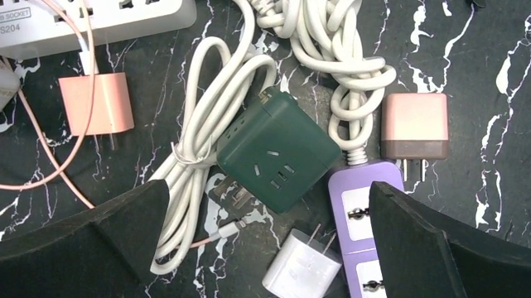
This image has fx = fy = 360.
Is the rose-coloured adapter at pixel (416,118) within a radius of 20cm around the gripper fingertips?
yes

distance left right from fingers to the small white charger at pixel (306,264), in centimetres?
right 2.3cm

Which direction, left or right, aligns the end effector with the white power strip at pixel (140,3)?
left

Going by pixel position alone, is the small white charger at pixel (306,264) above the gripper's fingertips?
no

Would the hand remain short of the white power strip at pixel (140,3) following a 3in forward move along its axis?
yes

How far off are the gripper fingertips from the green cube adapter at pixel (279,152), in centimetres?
6.3cm

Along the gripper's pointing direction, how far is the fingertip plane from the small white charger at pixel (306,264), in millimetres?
14mm

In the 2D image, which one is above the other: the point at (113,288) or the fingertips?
the fingertips

